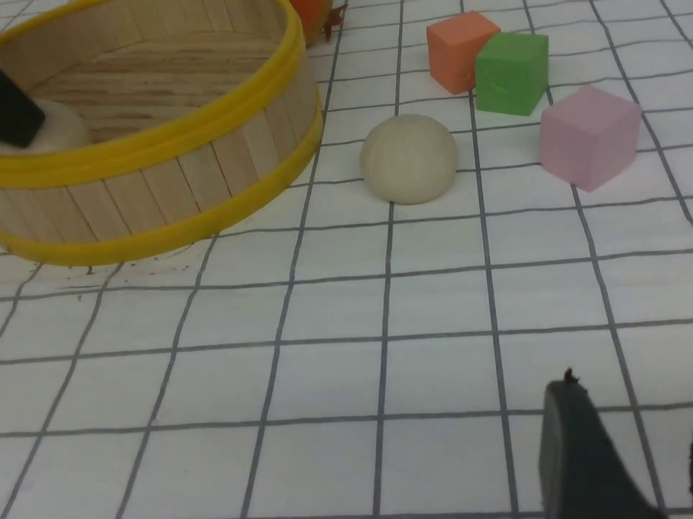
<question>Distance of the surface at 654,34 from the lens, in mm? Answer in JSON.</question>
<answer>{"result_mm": 440}</answer>
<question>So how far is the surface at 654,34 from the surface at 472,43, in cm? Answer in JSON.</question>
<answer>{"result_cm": 13.7}</answer>
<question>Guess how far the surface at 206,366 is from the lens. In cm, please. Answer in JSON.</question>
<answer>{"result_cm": 30.2}</answer>
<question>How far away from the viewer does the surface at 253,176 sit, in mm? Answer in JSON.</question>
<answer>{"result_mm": 364}</answer>
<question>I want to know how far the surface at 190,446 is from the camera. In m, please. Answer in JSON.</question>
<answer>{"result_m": 0.273}</answer>
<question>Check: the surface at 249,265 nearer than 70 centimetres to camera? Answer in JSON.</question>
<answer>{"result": true}</answer>
